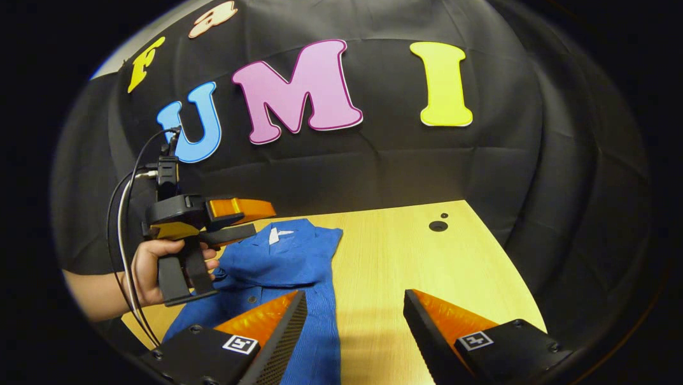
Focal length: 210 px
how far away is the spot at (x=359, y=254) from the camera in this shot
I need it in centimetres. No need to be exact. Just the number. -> 50
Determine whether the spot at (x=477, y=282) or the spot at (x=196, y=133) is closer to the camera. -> spot at (x=477, y=282)
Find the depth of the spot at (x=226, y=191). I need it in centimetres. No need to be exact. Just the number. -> 74
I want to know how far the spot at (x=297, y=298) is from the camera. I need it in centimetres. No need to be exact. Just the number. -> 12
